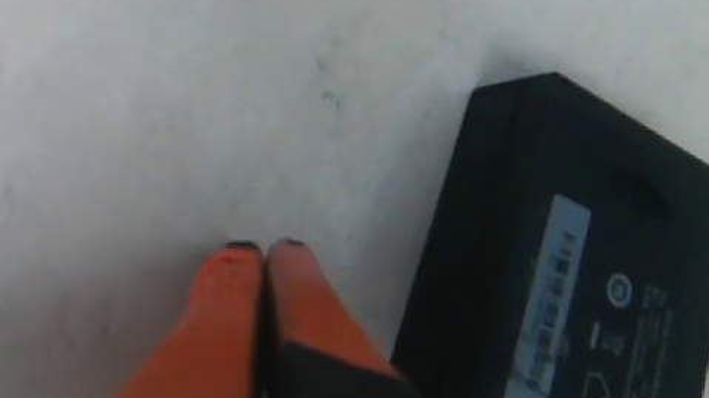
**To reach the black network box at 558,332, how far do I go left or right, up or down, forward or back?**
Right 4.9 centimetres, down 0.8 centimetres and forward 0.2 centimetres.

